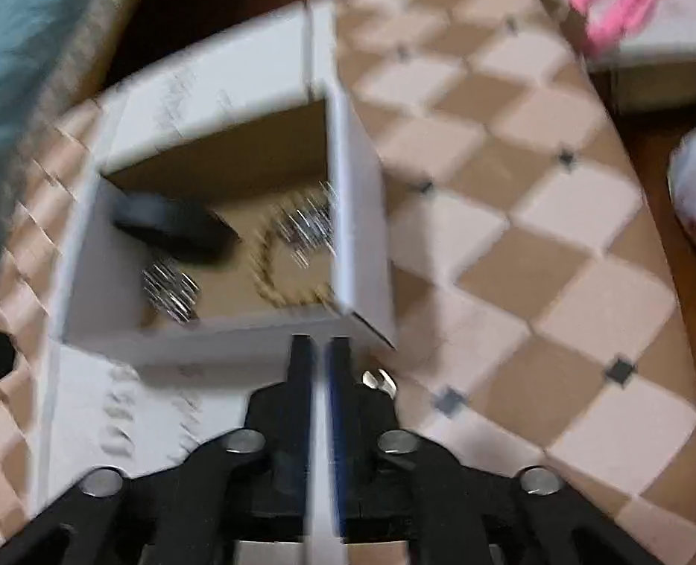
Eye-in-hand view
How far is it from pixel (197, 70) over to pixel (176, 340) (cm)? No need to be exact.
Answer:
30 cm
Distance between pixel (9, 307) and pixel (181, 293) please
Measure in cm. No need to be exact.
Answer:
24 cm
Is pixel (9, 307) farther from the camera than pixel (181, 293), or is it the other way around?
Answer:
pixel (9, 307)
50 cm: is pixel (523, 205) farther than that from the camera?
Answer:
no
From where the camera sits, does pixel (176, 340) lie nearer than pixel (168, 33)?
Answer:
yes
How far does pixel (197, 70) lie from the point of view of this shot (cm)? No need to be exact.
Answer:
39 cm
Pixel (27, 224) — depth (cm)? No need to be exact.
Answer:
41 cm
